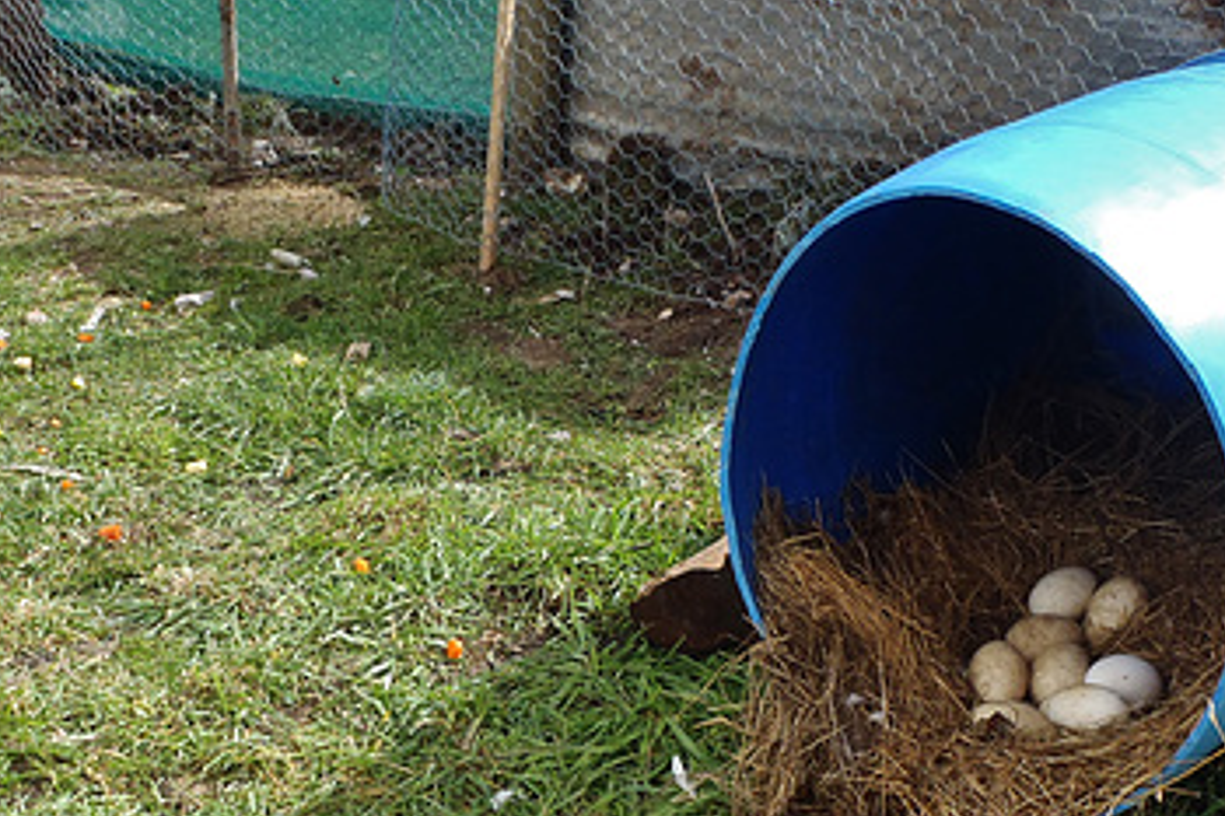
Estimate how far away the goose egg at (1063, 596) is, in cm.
340.6
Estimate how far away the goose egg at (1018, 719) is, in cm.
310.4
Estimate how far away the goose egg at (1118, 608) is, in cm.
331.1
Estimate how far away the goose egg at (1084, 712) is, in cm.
303.9
